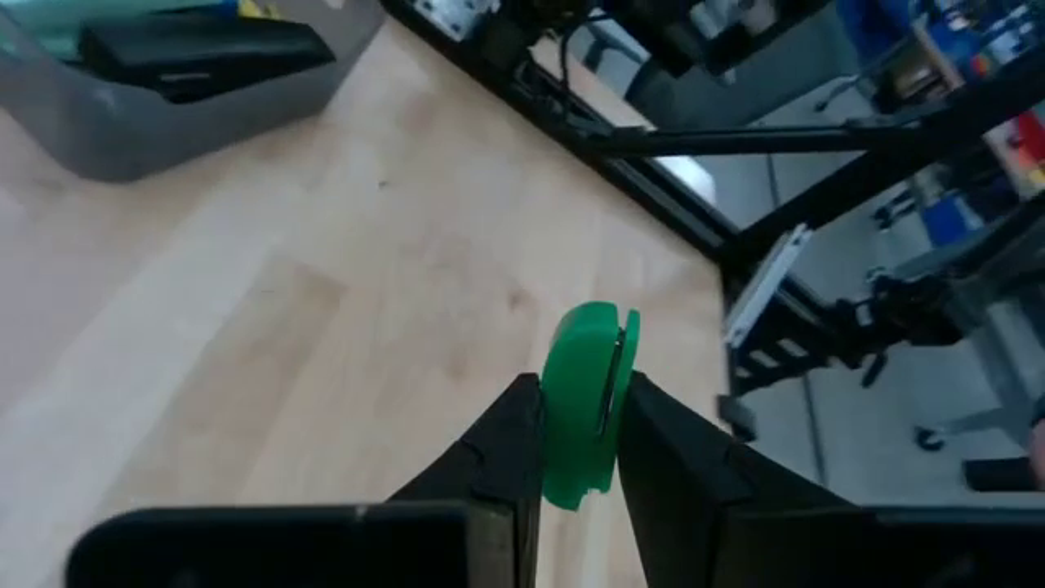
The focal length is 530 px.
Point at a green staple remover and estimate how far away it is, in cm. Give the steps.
Location: (582, 402)
Edge pixels: (560, 508), (601, 301)
Apparent size = √((601 - 560)² + (508 - 301)²) = 211 px
True size ≈ 4.0 cm
Distance from the camera = focal length · true size / apparent size = 530 · 4.0 / 211 = 10.0 cm
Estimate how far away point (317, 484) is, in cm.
27.0
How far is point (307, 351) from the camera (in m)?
0.297
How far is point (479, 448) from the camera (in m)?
0.072
